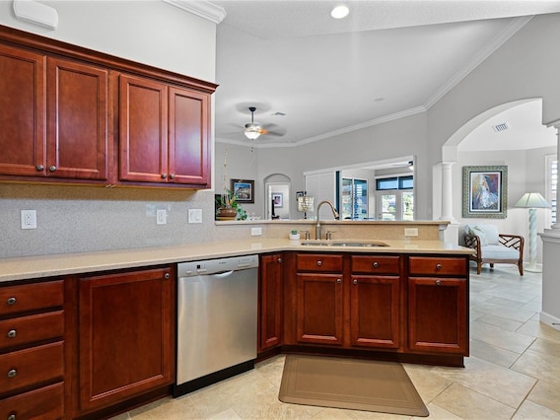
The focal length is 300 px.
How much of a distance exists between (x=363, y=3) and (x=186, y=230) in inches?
93.6

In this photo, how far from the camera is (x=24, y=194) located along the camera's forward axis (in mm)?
1921

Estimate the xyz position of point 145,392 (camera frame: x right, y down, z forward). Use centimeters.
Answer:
(-84, 114, 186)

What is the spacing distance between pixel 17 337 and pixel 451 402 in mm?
2470

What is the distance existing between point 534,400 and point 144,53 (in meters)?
3.62

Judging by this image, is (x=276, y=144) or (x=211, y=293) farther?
(x=276, y=144)

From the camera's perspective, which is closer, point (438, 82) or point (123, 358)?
point (123, 358)

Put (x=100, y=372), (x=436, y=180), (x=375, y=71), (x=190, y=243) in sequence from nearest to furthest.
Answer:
(x=100, y=372) < (x=190, y=243) < (x=375, y=71) < (x=436, y=180)

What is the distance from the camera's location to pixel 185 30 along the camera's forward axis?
252 cm

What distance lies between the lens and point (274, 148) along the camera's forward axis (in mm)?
8351

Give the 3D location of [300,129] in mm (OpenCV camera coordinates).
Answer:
(466, -1874, 7060)

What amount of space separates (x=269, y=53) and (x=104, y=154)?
248 centimetres

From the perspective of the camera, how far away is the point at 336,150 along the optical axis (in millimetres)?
7231

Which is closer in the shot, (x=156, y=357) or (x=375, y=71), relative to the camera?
(x=156, y=357)

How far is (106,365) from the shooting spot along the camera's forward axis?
1673 millimetres

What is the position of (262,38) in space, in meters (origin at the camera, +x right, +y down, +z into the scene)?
(-0.17, -1.71, 3.02)

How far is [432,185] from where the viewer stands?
5265mm

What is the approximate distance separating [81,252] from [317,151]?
6394 mm

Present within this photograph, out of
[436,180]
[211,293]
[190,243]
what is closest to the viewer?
[211,293]

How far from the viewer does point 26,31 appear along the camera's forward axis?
1815mm

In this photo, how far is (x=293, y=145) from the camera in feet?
27.3

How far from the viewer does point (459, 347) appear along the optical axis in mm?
2319

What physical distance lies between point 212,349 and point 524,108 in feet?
21.5
